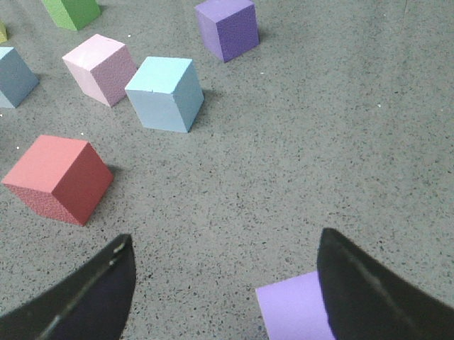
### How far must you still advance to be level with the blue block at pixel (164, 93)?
0.270 metres

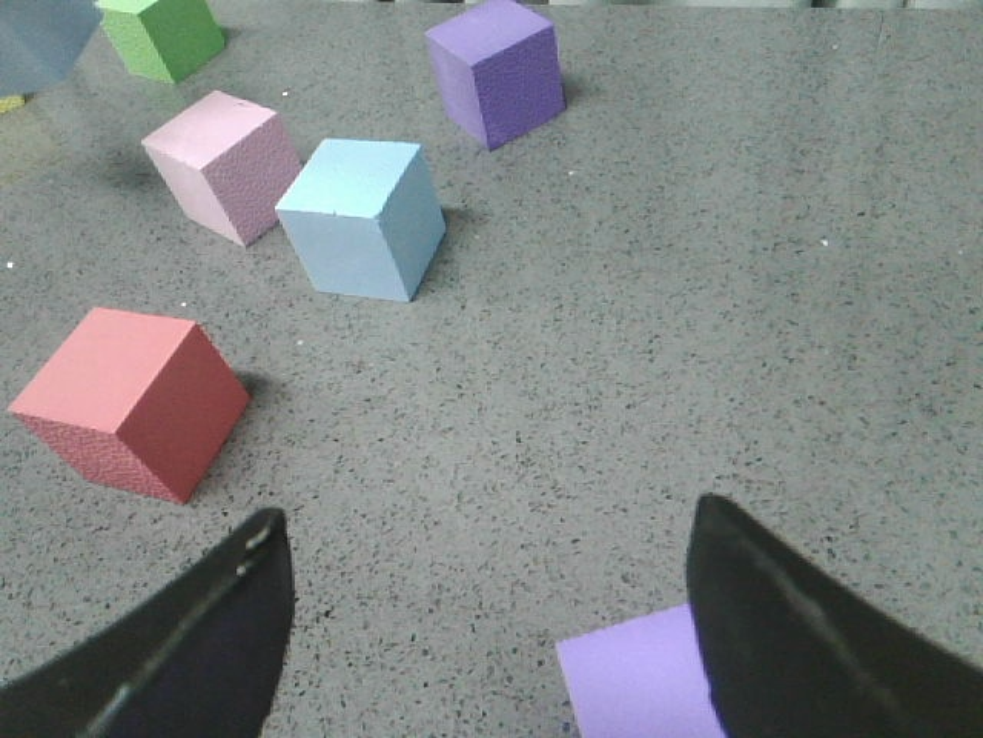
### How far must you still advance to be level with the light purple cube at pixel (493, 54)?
0.381 metres

